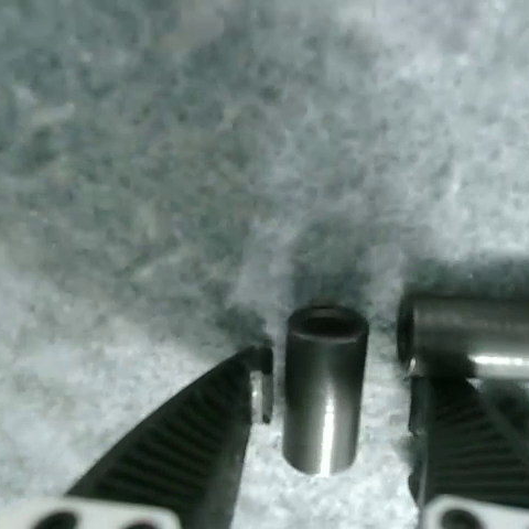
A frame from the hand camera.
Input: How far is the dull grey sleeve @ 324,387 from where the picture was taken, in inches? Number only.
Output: 4.3
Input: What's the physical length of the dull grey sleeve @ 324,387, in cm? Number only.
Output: 4.0
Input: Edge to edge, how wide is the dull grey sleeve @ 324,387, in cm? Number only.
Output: 1.8
